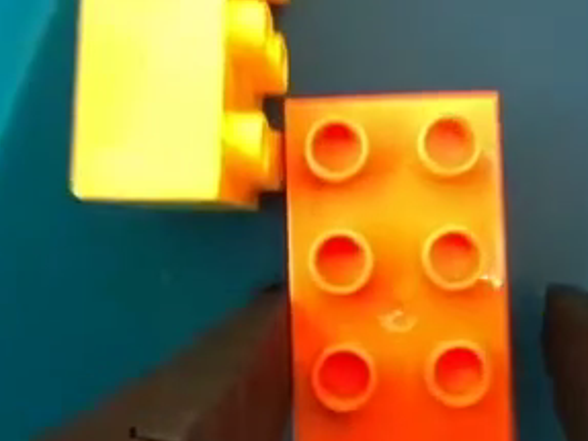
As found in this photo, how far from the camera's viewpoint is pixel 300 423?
97 millimetres

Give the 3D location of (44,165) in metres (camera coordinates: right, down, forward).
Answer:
(-0.044, -0.010, 0.123)

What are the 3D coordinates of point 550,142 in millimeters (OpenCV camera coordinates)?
(46, -14, 115)

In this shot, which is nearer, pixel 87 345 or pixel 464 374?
pixel 464 374

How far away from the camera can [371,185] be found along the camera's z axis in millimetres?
96

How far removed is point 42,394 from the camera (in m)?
0.12

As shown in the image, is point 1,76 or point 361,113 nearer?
point 361,113

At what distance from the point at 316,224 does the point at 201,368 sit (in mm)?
30

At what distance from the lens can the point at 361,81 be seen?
0.12m

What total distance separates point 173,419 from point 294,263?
1.47 inches

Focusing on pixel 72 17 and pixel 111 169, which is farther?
pixel 72 17

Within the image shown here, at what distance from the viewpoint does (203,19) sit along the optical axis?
0.289 ft

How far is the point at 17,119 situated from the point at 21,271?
27mm

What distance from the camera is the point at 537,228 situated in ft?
0.38

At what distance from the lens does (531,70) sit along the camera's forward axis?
0.381 feet

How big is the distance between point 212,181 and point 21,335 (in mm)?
57

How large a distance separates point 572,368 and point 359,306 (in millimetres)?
31

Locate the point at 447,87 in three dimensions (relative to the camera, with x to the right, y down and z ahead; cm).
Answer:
(2.8, -2.4, 11.7)

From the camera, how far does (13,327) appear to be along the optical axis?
0.403ft

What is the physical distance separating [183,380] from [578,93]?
8.6cm

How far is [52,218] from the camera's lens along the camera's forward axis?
0.12 meters
